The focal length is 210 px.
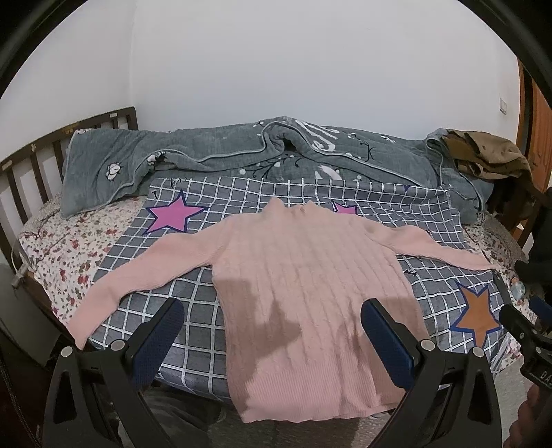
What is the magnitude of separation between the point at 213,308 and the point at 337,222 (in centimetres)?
36.1

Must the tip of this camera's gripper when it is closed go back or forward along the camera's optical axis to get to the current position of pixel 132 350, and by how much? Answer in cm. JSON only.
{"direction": "back", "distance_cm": 6.9}

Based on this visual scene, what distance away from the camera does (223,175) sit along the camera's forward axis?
0.630 metres

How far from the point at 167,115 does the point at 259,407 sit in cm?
126.0

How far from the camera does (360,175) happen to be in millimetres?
625

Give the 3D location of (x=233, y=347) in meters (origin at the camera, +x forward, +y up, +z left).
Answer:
(0.268, -0.152, 0.056)

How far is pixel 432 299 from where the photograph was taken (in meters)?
0.308

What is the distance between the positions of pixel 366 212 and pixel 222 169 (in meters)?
0.454

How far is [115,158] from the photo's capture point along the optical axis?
0.588 m

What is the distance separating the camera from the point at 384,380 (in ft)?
0.740

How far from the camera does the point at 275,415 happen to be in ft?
0.747

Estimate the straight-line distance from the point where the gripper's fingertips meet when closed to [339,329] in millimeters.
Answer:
206

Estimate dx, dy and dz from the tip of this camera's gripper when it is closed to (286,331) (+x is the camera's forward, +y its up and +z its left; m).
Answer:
(0.154, -0.096, -0.020)

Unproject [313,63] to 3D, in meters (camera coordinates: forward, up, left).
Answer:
(0.698, 0.794, -0.182)

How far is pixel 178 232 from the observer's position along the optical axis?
46.1cm

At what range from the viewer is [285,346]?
0.269 metres

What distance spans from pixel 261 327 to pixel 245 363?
0.191 feet

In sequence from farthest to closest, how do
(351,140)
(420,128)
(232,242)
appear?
(420,128) > (351,140) > (232,242)

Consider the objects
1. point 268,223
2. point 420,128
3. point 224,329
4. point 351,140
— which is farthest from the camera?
point 420,128

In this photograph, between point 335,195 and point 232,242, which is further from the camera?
point 335,195

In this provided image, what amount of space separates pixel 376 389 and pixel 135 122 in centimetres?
147.4

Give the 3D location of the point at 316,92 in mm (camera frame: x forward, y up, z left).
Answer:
(784, 674, -202)

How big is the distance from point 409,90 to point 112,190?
4.406ft

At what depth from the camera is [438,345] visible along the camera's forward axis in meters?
0.253

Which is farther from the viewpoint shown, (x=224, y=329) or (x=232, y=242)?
(x=232, y=242)

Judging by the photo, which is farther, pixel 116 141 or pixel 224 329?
pixel 116 141

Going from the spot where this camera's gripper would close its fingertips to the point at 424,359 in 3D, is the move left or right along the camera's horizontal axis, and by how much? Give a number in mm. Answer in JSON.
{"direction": "right", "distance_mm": 57}
